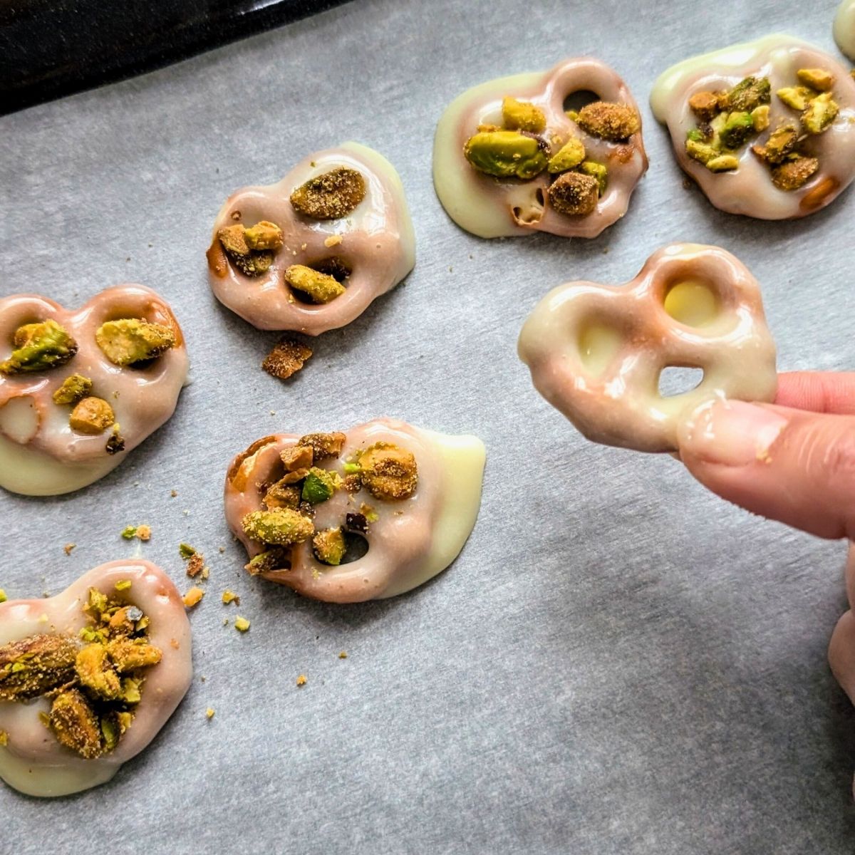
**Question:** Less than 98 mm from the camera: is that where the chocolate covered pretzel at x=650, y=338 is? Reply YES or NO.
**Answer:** NO.

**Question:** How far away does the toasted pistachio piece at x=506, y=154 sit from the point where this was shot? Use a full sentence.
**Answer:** The camera is separated from the toasted pistachio piece at x=506, y=154 by 253 mm.

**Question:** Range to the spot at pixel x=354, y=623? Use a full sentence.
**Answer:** From the viewpoint of this photo, the spot at pixel x=354, y=623 is 252 mm away.

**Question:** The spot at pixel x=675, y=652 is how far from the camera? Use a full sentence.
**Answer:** From the viewpoint of this photo, the spot at pixel x=675, y=652 is 251 mm away.

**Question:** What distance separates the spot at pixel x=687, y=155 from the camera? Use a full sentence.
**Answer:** The spot at pixel x=687, y=155 has a depth from the camera of 261 mm.

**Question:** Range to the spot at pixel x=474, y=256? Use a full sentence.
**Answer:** Seen from the camera, the spot at pixel x=474, y=256 lies at a depth of 263 mm.

